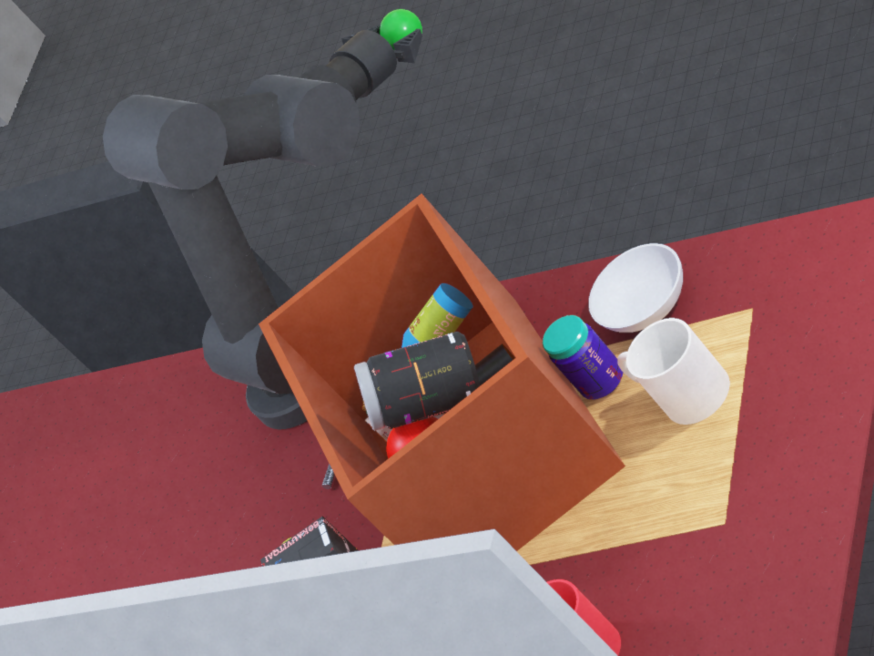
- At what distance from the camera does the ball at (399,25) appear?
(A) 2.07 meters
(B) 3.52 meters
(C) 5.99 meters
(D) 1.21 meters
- (B)
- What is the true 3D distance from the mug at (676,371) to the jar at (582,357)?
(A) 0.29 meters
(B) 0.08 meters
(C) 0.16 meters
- (C)
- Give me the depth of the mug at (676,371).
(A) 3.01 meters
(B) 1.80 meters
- (A)
